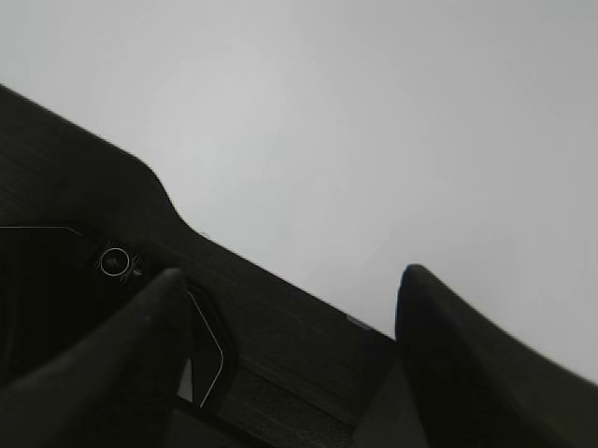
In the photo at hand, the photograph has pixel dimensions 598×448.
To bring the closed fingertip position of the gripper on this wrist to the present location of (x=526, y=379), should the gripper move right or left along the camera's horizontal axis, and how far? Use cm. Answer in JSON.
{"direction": "right", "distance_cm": 3.6}

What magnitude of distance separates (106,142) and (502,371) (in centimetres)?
28.3

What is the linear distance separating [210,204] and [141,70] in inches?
3.99

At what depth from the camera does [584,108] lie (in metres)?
0.32

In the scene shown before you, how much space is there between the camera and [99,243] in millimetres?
875

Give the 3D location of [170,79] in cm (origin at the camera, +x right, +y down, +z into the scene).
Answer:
(-8.6, -8.4, 30.4)

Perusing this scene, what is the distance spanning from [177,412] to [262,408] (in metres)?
0.76

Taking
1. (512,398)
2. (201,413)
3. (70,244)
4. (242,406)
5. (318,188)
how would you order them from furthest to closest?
1. (242,406)
2. (70,244)
3. (318,188)
4. (201,413)
5. (512,398)

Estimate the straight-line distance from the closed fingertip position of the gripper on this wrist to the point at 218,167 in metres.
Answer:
0.19

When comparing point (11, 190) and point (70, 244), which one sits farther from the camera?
point (11, 190)

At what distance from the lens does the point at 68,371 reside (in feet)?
0.24

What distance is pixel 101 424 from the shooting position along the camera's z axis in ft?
0.22

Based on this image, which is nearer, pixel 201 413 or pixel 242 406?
pixel 201 413

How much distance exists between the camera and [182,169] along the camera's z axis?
29.5cm

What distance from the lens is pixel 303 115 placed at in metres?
0.31

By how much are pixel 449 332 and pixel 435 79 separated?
0.858 feet

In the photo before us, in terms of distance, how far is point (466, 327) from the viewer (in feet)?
0.29

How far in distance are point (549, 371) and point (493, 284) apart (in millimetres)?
237

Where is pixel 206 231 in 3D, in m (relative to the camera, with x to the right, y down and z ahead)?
(-0.060, 0.016, 0.290)

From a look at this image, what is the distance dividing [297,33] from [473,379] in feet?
0.93

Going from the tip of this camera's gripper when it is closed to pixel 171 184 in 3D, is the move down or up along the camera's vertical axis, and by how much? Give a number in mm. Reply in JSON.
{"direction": "up", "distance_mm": 40}

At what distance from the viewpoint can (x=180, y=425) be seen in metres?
0.24

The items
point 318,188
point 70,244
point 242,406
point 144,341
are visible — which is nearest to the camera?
point 144,341

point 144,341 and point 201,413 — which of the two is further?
point 201,413

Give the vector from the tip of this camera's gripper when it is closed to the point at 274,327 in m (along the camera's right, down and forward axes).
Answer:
(-0.055, 0.229, 0.847)

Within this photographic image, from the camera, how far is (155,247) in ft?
3.19

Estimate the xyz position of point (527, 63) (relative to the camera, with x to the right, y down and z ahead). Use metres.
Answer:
(0.158, -0.100, 0.322)
